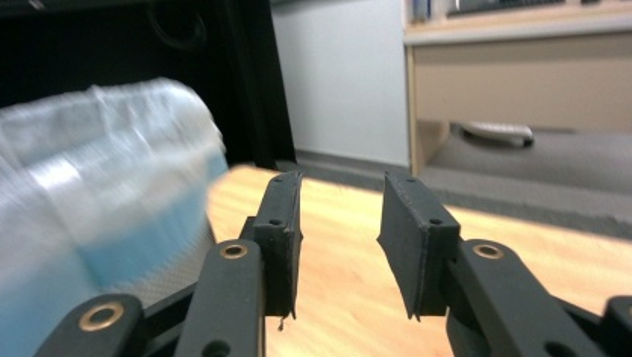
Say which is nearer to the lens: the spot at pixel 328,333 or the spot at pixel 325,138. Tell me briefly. The spot at pixel 328,333, it seems.
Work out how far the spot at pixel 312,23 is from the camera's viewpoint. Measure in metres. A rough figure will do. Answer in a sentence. The spot at pixel 312,23 sits about 1.6 m away.
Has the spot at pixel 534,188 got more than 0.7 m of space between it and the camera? yes
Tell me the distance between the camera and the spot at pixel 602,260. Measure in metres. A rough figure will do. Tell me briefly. 0.4 m or so.
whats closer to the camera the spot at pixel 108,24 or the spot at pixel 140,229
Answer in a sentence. The spot at pixel 140,229 is in front.
